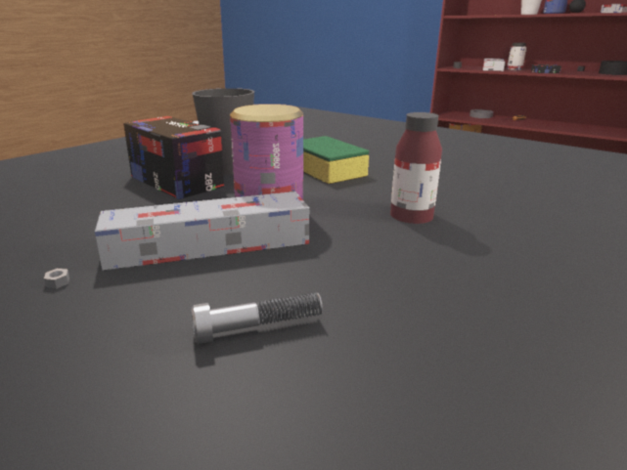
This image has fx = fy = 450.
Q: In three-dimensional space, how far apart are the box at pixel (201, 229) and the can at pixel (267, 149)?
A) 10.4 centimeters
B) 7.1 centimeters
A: A) 10.4 centimeters
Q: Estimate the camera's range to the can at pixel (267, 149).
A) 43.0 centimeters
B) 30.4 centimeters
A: A) 43.0 centimeters
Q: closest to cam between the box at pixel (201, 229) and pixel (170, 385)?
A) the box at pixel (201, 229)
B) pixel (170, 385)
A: B) pixel (170, 385)
